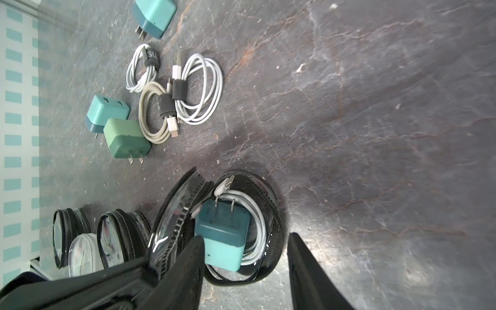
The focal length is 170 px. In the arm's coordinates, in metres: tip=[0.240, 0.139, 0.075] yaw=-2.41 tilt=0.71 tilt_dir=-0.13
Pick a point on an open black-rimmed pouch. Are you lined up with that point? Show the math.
Open black-rimmed pouch: at (271, 214)
Going straight down, the gripper lands at: (278, 219)
Offset right in the image ≈ -0.007 m
Offset up in the image ≈ 0.003 m
Image right, in the arm's axes = (cos(yaw), sin(yaw)) = (cos(-2.41), sin(-2.41)) = (-0.744, -0.668)
Image up, in the arm's axes = (-sin(yaw), cos(yaw)) = (0.668, -0.744)
Move = offset right · image right + offset up · image up = -0.007 · (-0.744, -0.668) + 0.003 · (0.668, -0.744) = (0.007, 0.002) m
New position = tip + move = (0.240, 0.139) + (0.007, 0.002) = (0.247, 0.141) m
Length of the move = √(0.007² + 0.002²) = 0.007 m
Lined up (within 0.02 m)? 0.007 < 0.02, so yes
